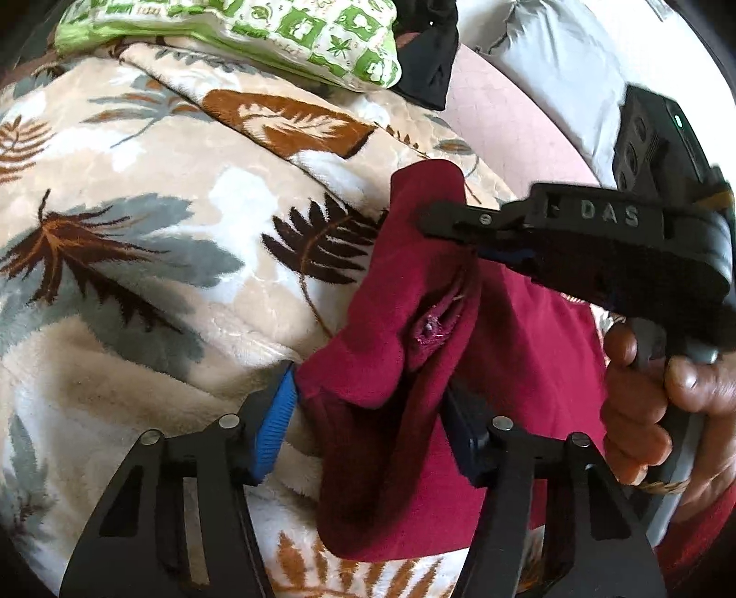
Query: Distance, the leaf-patterned blanket at <161, 221> to the dark red garment at <514, 349>, in mm?
Result: 231 mm.
Query: how far apart pixel <319, 395> and pixel <582, 354>
[mm]
Result: 315 mm.
Query: Does the dark red garment at <514, 349> or pixel <319, 395> sit farther from the camera?
Result: The dark red garment at <514, 349>.
Query: If you measured from the camera, would the leaf-patterned blanket at <161, 221> or pixel <582, 354> be closer?
Result: The leaf-patterned blanket at <161, 221>.
